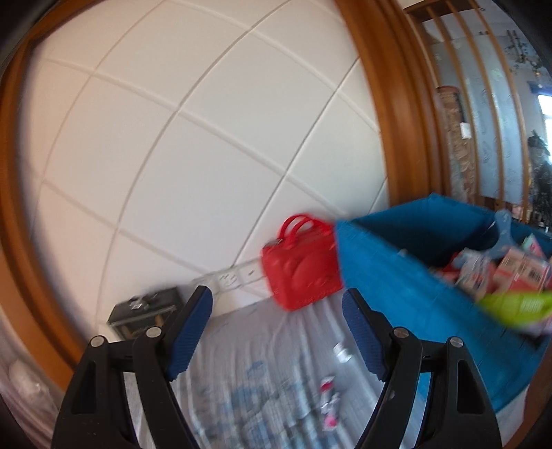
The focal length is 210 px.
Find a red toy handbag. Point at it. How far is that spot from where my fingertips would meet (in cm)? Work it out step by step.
Where the fingertips would meet: at (274, 288), depth: about 13.1 cm
Red toy handbag: at (300, 269), depth: about 61.3 cm
Ahead = object depth - fingertip depth = 61.3 - 13.1 = 48.2 cm
Right of the fingertips: about 7.4 cm
Down from the fingertips: about 7.2 cm
Total distance = sqrt(ahead^2 + right^2 + down^2) = sqrt(48.2^2 + 7.4^2 + 7.2^2) = 49.3 cm
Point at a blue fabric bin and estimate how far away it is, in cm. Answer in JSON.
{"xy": [396, 272], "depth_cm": 30.7}
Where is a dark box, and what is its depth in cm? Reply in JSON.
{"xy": [145, 314], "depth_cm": 51.8}
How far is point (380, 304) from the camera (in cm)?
38.0
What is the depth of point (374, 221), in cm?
56.3
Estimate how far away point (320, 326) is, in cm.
58.7
